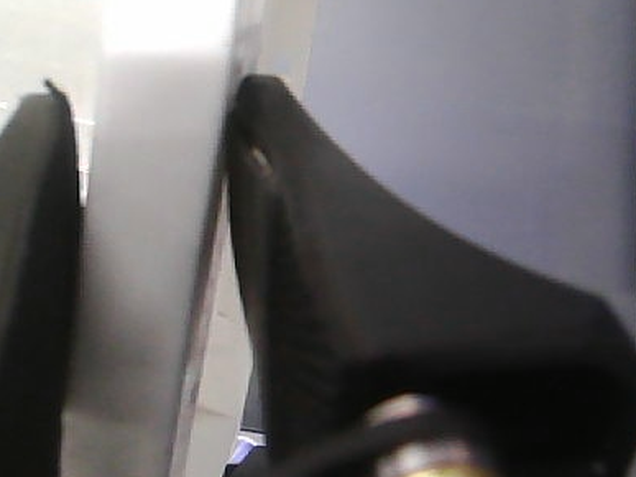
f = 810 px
From the viewpoint of this photo, point [414, 267] is 3in away.
The distance between the lens and point [304, 346] is 3in.
Comparing point [135, 285] and point [291, 441], the smaller distance from the camera belongs to point [291, 441].
The camera sees point [137, 413] at a depth of 4in.
From the viewpoint of this photo, point [165, 222] is 4in away.
